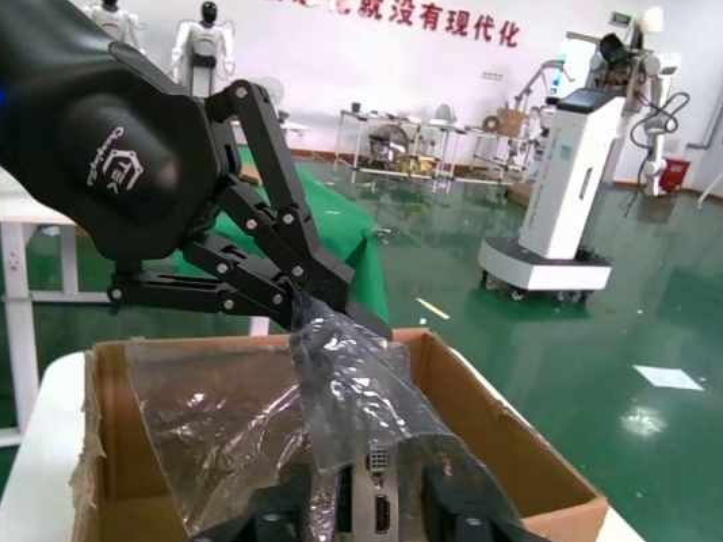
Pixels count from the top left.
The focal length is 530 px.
Determine whether the spot at pixel <94, 142> is positioned at a distance of less than 0.099 metres from the camera.
Options: No | Yes
No

Is the spot at pixel <662, 262> nearer than 3 metres to the camera or not?
Options: Yes | No
No

Please report the distance between the lens and the spot at pixel <425, 220>.
Options: 4.69 metres | 2.92 metres
4.69 metres

What is the distance between the camera and the spot at pixel <530, 65>?
Options: 1.93 metres | 6.09 metres | 1.09 metres | 3.43 metres
6.09 metres

Answer this for the image: the spot at pixel <393, 292> closer to the camera than the spot at pixel <373, 168>?
Options: No | Yes
Yes

